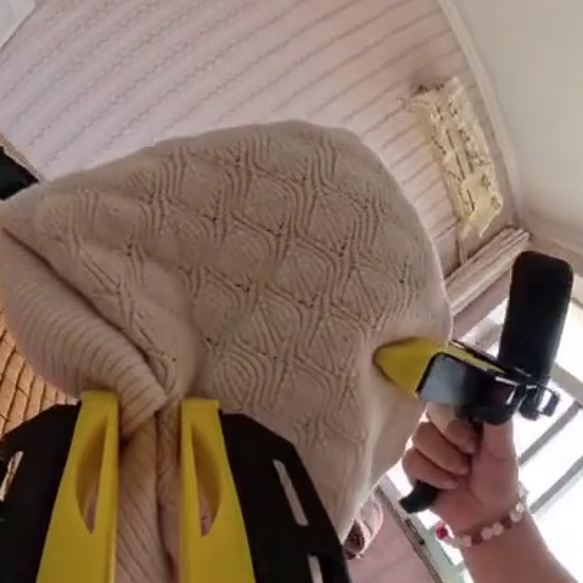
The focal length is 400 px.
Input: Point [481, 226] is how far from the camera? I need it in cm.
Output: 288.0
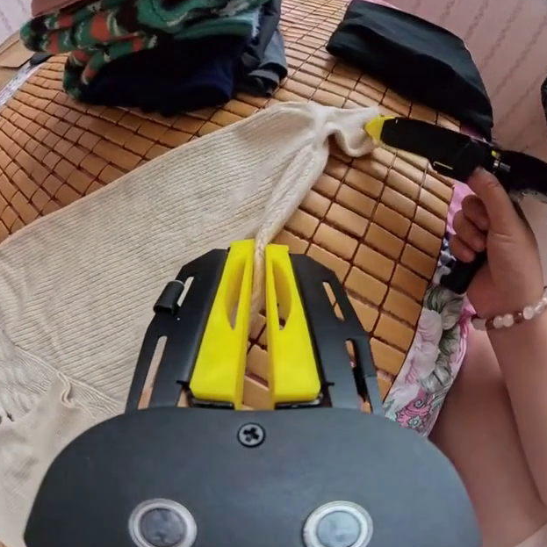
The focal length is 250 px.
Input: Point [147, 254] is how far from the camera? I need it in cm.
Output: 20.9
